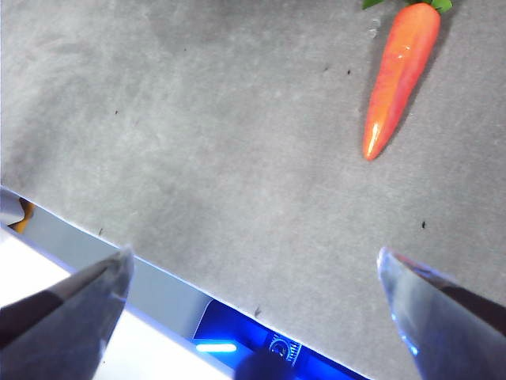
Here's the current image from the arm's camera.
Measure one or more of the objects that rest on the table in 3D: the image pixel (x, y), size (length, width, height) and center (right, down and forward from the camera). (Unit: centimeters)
- orange carrot: [414, 31]; [13.3, 3.5, 3.8]; [12.4, -9.1, 31.1] cm

